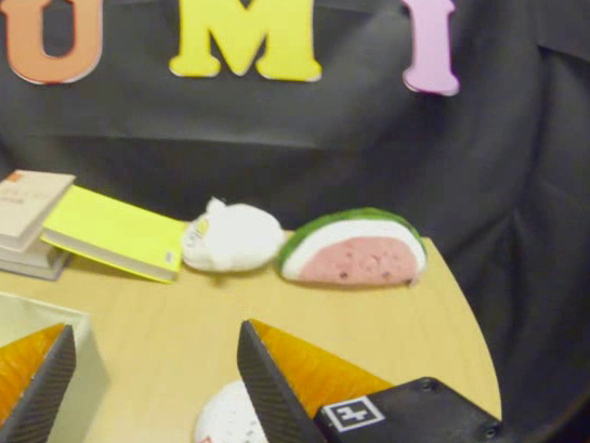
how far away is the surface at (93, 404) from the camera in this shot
~33.0 centimetres
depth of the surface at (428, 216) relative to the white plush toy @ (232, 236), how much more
~33.5 centimetres
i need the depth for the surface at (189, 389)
~41.4 centimetres
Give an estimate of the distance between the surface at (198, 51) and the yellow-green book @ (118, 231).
~48.2 centimetres
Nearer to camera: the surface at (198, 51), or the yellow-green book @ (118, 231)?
The yellow-green book @ (118, 231)
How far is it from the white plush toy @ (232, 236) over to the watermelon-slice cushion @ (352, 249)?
~22.4 centimetres
